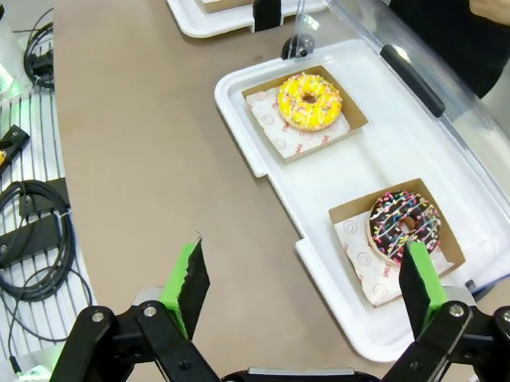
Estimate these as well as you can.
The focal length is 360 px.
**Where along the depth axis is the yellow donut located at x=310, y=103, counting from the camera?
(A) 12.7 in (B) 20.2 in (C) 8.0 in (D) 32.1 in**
B

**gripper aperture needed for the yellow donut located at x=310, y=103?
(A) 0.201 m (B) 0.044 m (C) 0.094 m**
C

